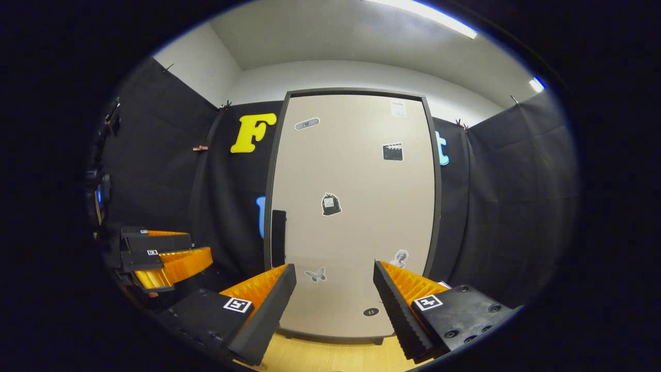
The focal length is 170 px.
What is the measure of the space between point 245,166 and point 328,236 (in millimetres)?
776

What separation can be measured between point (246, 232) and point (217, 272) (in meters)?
0.466

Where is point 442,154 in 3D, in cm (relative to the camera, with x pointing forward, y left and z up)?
(87.7, -71.2, 25.7)

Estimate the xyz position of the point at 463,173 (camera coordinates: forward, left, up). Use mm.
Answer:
(852, -889, 123)

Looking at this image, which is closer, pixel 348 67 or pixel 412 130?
pixel 412 130

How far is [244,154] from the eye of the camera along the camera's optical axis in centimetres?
87.7

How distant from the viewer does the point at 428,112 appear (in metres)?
0.319

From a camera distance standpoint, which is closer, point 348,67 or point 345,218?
point 345,218

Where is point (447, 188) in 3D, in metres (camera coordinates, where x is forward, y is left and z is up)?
(0.857, -0.723, 0.008)

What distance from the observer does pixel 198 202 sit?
80.3 centimetres

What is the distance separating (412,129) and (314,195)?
0.902 feet

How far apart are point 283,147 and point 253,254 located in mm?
751

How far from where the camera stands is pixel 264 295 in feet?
0.270

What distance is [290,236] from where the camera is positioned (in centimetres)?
34.5

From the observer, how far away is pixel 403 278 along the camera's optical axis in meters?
0.100

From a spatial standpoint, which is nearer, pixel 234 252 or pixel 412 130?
pixel 412 130

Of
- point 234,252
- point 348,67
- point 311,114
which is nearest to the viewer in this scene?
point 311,114

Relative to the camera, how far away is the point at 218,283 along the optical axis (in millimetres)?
776

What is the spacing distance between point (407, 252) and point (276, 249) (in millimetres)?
287

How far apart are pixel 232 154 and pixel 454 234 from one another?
5.007 feet

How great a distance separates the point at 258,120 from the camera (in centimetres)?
91.4

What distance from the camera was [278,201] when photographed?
14.30 inches

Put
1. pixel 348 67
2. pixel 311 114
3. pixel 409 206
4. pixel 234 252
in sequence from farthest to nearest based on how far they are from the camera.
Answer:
pixel 348 67, pixel 234 252, pixel 311 114, pixel 409 206
